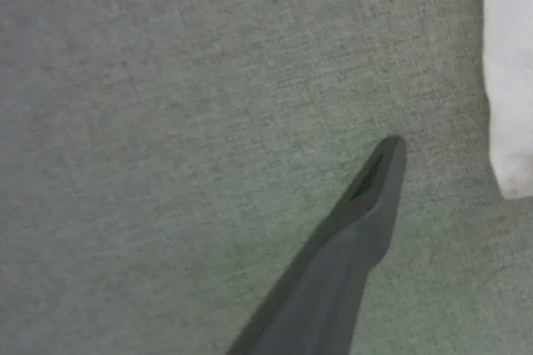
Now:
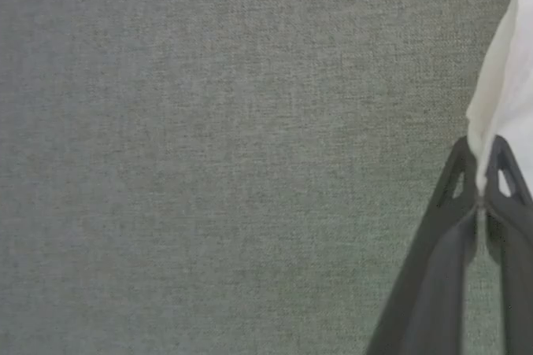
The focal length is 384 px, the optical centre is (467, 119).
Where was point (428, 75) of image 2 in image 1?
[117, 9]
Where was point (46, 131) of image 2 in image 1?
out of view
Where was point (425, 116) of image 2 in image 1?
[133, 68]
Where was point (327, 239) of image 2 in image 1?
[77, 253]
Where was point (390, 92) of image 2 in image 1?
[78, 46]
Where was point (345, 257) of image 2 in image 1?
[106, 269]
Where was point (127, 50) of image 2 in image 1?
out of view
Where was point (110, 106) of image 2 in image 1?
out of view
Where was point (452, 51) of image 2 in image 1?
out of view
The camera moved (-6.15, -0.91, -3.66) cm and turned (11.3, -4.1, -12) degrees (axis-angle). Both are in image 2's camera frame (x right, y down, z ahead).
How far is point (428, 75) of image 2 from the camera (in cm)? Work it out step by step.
In image 1: (117, 9)
Lens distortion: too large to triangulate
Estimated depth ~ 14.1 cm
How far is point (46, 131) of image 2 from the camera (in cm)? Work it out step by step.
In image 1: out of view, so can't triangulate
Estimated depth ~ 15.3 cm
